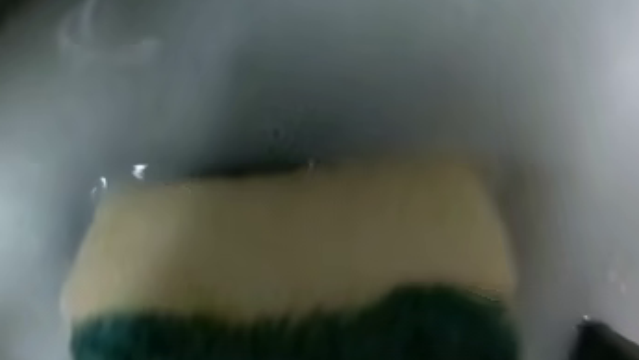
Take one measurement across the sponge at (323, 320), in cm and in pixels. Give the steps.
Physical size ≈ 5.0 cm
Edge pixels: (72, 334), (511, 311)
Apparent size = √((511 − 72)² + (334 − 311)²) = 440 px
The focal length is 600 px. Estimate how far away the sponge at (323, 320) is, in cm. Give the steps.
Depth = focal length × physical size / apparent size = 600 × 5.0 / 440 = 6.8 cm
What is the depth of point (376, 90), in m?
0.080
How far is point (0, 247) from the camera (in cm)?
8.8
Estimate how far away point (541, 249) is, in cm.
8.9
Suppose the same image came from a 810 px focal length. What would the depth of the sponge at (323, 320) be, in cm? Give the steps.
Depth = focal length × physical size / apparent size = 810 × 5.0 / 440 = 9.2 cm
